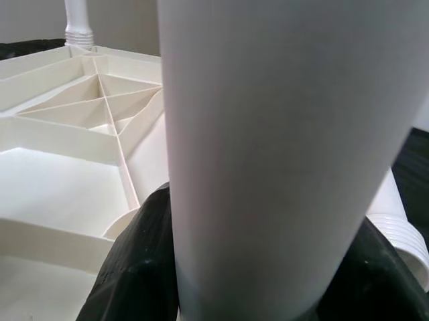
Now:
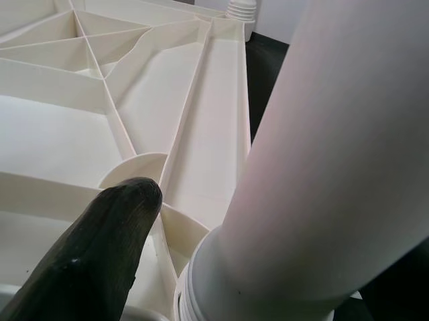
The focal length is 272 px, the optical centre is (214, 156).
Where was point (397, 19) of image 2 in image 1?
out of view
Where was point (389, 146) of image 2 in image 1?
out of view
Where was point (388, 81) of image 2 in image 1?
out of view
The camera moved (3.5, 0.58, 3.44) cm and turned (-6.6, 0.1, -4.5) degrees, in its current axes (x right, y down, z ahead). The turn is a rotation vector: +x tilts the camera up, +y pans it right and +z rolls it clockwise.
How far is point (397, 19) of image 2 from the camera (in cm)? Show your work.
Match in image 1: out of view, so can't triangulate
Depth ≈ 3.6 cm
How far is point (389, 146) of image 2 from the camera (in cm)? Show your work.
Match in image 1: out of view, so can't triangulate
Depth ≈ 4.4 cm
